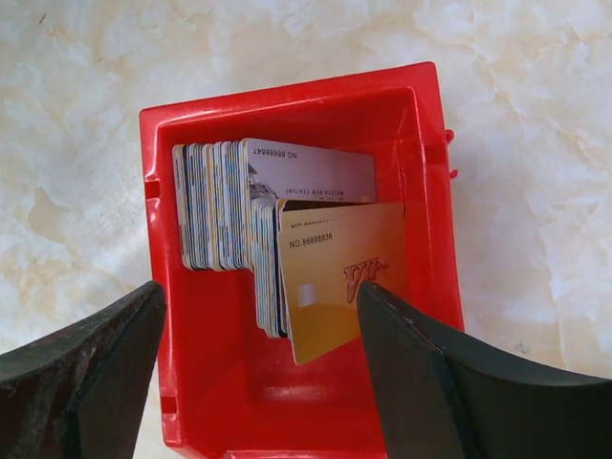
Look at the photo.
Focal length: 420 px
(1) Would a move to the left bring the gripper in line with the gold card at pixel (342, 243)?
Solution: no
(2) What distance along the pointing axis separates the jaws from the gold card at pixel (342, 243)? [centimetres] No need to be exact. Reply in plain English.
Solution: About 3 centimeters along the axis.
